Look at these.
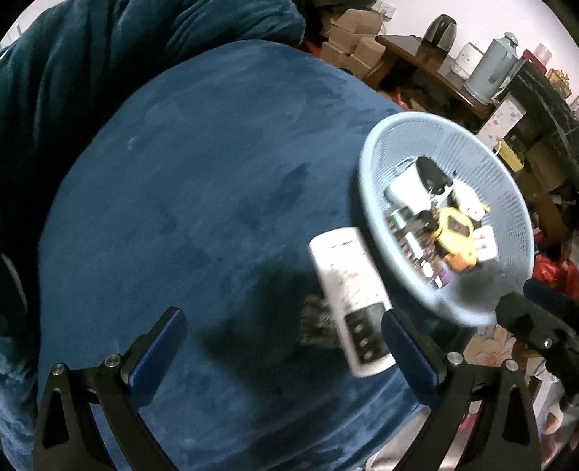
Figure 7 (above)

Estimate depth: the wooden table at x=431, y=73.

approx. 0.585 m

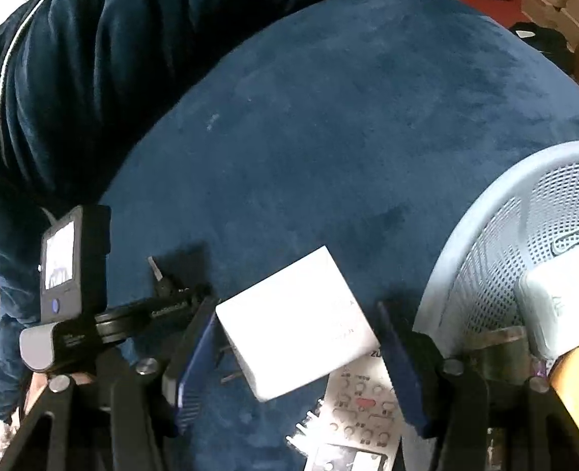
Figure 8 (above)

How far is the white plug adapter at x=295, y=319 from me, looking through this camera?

approx. 0.107 m

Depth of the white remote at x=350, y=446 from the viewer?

approx. 0.161 m

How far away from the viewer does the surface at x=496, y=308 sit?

approx. 0.170 m

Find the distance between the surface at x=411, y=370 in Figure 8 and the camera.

approx. 0.073 m

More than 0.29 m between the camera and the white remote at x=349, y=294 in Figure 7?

no

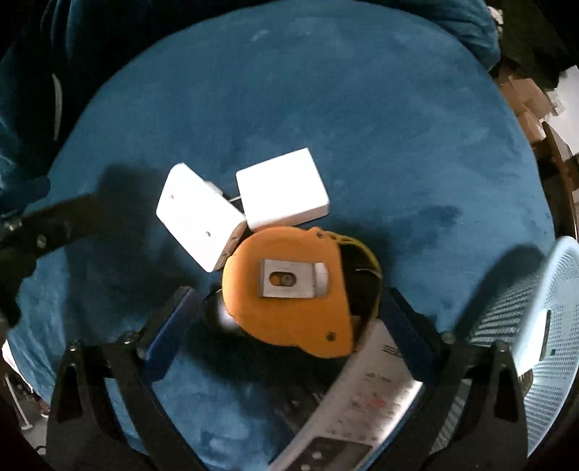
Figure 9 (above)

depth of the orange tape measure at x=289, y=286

approx. 0.097 m

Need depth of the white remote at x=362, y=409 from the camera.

approx. 0.088 m

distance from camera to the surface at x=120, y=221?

approx. 0.143 m

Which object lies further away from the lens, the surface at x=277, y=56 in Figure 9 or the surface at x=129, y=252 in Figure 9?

the surface at x=277, y=56 in Figure 9

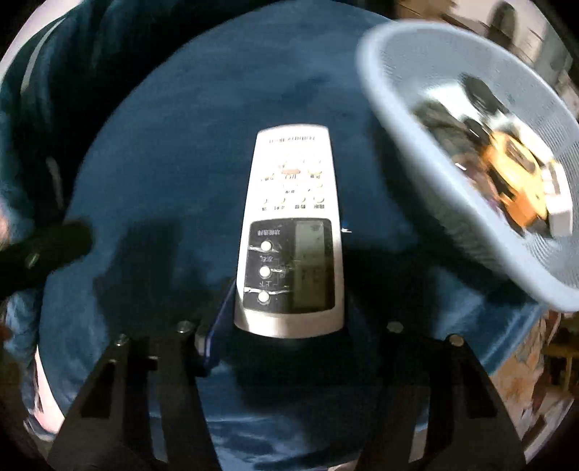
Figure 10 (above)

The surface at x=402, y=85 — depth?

approx. 0.118 m

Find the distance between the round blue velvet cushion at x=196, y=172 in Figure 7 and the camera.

approx. 0.269 m

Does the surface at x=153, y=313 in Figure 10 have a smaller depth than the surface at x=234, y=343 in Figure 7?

yes

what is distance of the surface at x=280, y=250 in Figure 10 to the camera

approx. 0.106 m

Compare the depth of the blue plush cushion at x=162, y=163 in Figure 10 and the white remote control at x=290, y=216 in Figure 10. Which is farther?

the blue plush cushion

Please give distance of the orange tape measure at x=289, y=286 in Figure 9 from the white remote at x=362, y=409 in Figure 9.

approx. 0.084 m

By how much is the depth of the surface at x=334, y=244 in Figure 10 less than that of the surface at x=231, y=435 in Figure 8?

0.110 m

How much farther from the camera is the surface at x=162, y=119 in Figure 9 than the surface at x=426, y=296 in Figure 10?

0.052 m

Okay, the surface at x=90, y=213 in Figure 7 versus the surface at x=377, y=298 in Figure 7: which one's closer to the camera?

the surface at x=377, y=298 in Figure 7

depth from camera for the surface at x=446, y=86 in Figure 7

approx. 0.579 m

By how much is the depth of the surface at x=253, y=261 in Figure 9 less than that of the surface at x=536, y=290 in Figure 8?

0.046 m

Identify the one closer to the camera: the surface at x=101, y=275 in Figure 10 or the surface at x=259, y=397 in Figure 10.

the surface at x=259, y=397 in Figure 10

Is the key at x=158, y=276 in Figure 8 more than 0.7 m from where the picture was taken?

no

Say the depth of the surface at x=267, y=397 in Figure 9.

approx. 0.113 m

